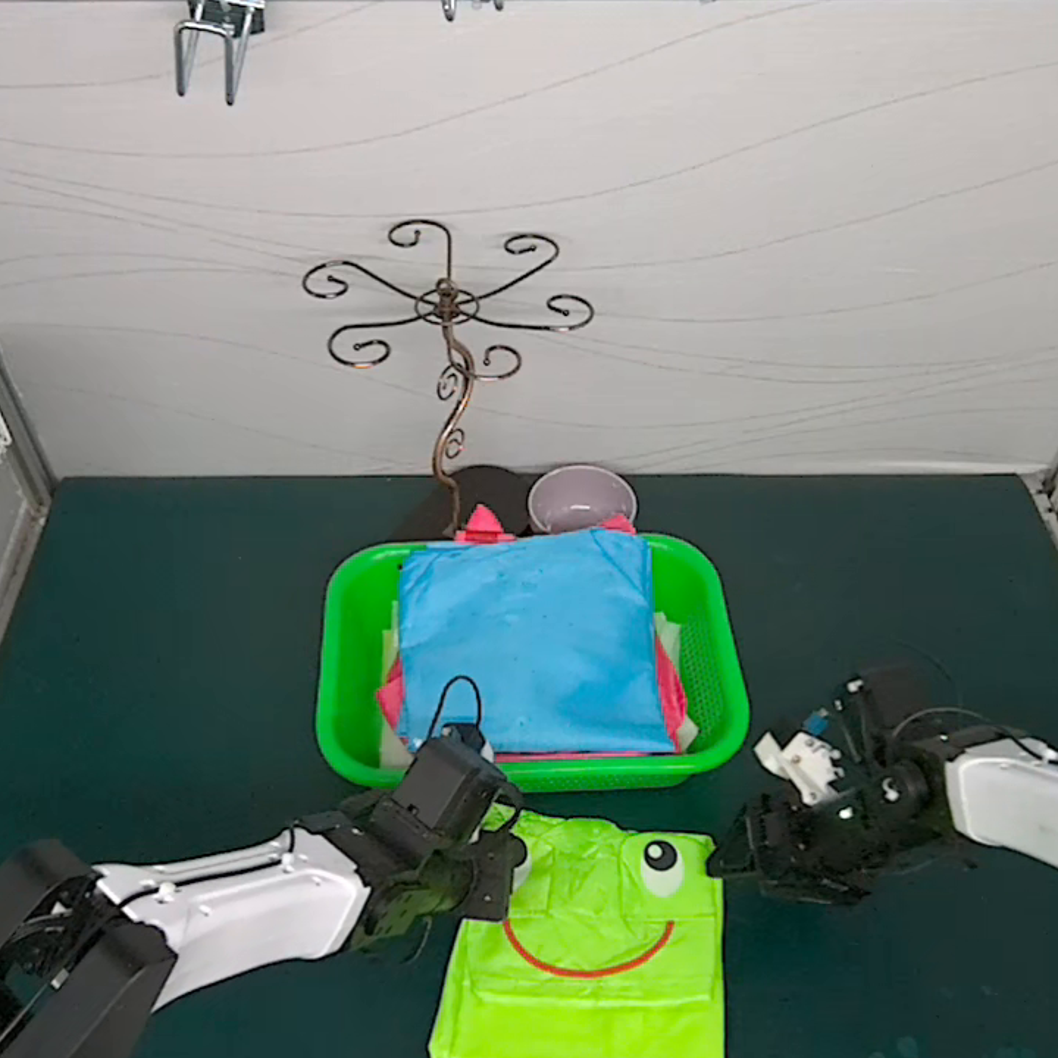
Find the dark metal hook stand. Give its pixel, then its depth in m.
(450, 307), 0.933 m
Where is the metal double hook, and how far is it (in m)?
(231, 2), 0.797 m
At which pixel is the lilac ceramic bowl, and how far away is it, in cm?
(560, 498), 115.3 cm
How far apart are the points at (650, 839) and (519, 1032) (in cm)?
19.6
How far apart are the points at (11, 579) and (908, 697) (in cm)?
94.5
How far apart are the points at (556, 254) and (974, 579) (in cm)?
57.8
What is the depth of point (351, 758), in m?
0.906
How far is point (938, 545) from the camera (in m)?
1.209
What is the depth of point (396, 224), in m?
0.999
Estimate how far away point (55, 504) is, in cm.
123.9
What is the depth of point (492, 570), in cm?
101.8
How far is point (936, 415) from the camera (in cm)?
120.3
